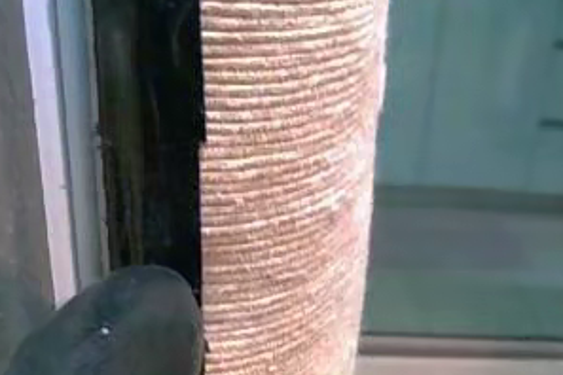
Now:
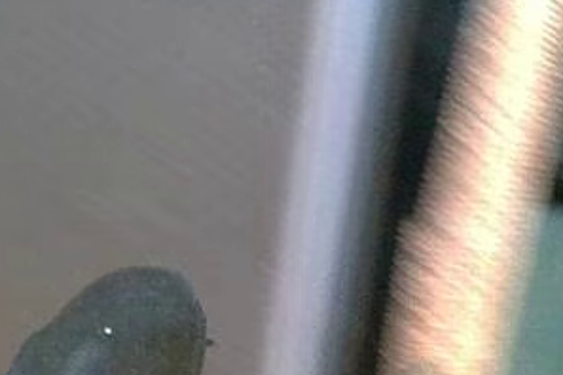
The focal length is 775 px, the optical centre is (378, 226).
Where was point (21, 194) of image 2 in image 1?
out of view
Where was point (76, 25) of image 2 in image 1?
out of view
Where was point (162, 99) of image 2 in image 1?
out of view
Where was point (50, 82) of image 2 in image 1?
out of view
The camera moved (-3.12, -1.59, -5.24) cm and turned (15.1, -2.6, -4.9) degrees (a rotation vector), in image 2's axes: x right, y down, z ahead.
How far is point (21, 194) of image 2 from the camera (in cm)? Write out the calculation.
Match in image 1: out of view, so can't triangulate
Depth by eye ≈ 13.3 cm
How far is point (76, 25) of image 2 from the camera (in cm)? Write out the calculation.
Match in image 1: out of view, so can't triangulate
Depth by eye ≈ 12.7 cm
